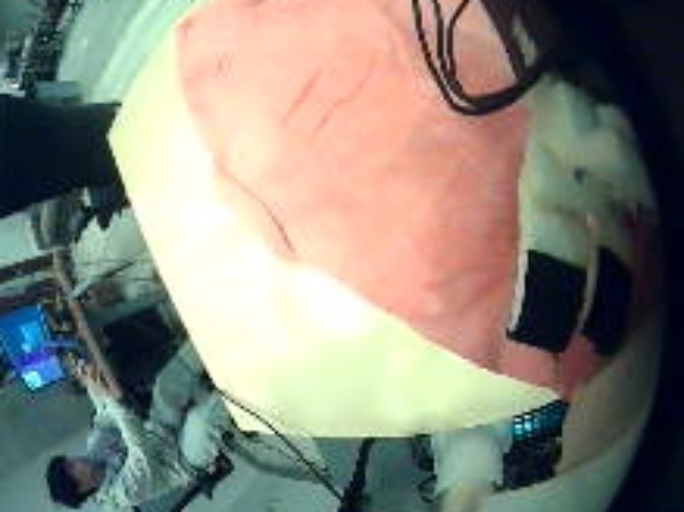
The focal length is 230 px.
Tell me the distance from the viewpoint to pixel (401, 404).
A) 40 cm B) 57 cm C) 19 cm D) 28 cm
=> D
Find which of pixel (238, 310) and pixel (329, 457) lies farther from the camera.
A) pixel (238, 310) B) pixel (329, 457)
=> B
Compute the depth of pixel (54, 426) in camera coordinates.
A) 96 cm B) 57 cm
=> B
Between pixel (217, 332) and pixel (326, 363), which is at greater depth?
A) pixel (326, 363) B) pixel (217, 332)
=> B
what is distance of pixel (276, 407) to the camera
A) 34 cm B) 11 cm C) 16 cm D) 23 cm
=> A
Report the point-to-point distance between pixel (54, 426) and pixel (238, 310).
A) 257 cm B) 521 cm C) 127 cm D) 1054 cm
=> A
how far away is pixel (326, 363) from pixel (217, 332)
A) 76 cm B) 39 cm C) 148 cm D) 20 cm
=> D
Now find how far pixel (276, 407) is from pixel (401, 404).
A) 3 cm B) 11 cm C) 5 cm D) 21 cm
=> D
